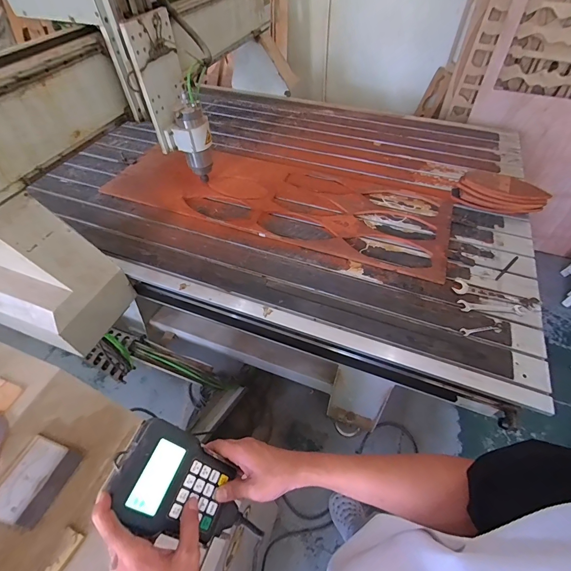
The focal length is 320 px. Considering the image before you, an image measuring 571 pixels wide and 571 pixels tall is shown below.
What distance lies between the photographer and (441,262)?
1059mm

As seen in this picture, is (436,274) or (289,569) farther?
(289,569)

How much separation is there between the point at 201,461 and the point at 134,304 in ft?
3.84

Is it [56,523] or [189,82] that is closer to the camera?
[56,523]

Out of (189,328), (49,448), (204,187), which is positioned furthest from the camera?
(189,328)

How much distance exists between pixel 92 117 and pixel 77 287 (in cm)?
53.1

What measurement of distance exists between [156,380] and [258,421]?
0.54 m

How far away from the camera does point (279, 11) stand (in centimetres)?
215.0

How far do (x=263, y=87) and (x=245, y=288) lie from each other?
4.845 feet

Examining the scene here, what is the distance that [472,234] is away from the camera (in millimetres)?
1178

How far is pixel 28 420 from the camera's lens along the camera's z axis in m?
0.48

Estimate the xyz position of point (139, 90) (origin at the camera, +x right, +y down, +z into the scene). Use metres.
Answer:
(-0.473, -0.634, 1.040)

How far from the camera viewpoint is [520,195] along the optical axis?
1.18 meters

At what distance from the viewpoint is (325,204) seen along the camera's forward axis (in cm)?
129.0

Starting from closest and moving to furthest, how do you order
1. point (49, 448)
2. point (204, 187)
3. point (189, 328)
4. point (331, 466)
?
point (331, 466) → point (49, 448) → point (204, 187) → point (189, 328)

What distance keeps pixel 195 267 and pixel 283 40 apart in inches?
82.40

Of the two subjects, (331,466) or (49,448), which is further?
(49,448)

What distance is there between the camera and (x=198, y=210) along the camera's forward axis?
129.0cm

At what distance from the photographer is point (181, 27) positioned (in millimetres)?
1146

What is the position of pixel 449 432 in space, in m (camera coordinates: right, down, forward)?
(0.733, 0.655, 1.436)

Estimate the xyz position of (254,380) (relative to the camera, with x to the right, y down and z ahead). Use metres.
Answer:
(-0.147, 0.451, 1.545)

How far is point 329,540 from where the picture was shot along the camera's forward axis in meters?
1.22

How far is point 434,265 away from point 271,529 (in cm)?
113.7
